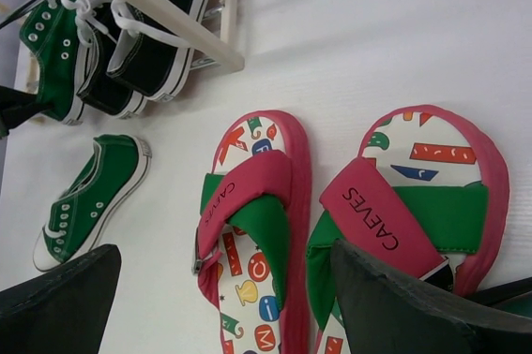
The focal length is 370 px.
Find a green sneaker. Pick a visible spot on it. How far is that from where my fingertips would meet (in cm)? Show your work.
Where the fingertips would meet: at (224, 250), depth ≈ 14.9 cm
Green sneaker: at (115, 170), depth ≈ 45.5 cm
Forward = object depth - fingertip depth = 45.5 - 14.9 = 30.6 cm
Right of the fingertips ≈ -14.4 cm
Down from the fingertips ≈ -5.8 cm
Straight-line distance = √(forward² + right² + down²) = √(30.6² + (-14.4)² + (-5.8)²) = 34.3 cm
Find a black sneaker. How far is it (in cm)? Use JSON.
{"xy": [151, 61], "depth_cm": 38.7}
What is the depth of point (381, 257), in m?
0.22
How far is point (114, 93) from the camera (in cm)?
42.6
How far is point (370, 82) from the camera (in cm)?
32.0
